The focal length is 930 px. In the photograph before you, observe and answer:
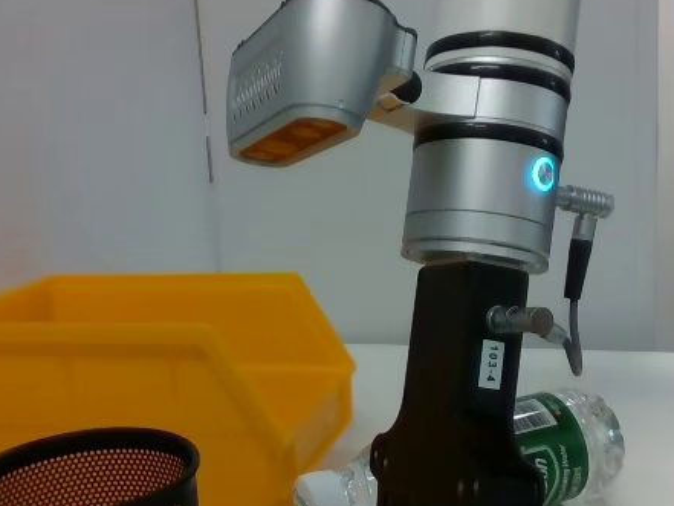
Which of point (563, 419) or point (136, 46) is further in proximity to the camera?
point (136, 46)

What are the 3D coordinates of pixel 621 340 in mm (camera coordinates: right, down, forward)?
(248, 77, 827)

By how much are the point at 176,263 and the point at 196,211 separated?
0.06 meters

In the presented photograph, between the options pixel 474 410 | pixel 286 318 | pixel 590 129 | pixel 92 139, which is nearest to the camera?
pixel 474 410

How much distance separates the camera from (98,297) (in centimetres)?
61.9

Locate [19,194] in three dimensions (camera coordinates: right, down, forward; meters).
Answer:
(-0.208, -0.038, 0.607)

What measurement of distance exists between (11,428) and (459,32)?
0.33 metres

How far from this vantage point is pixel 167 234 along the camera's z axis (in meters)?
0.81

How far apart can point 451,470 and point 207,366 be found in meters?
0.17

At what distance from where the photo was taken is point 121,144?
734mm

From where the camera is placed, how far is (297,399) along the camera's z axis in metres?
0.58

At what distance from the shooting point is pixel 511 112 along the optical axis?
13.27 inches

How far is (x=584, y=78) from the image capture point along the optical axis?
31.41 inches

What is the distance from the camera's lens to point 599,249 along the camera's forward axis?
81.9 cm

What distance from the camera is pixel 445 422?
1.091 ft

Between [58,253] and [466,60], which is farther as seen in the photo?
[58,253]

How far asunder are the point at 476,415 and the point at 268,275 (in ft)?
0.91

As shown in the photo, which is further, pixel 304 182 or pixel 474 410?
pixel 304 182

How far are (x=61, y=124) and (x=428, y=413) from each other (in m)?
0.42

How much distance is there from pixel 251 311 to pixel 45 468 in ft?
0.81

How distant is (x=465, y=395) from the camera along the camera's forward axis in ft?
1.08

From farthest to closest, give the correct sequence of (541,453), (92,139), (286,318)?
1. (92,139)
2. (286,318)
3. (541,453)

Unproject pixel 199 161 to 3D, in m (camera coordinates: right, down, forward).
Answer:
(-0.128, -0.086, 0.869)
